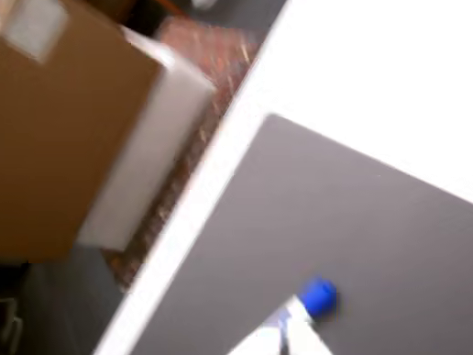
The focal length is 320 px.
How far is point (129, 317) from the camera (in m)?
0.396
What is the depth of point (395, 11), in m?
0.284
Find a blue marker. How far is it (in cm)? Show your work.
Location: (316, 296)
Edges: (291, 298), (312, 321)
Span in the image = √((312 - 291)² + (321 - 298)²) = 31 px
True span ≈ 2.5 cm
Distance = focal length · true span / span in the image = 320 · 2.5 / 31 = 25.8 cm
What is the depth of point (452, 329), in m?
0.205
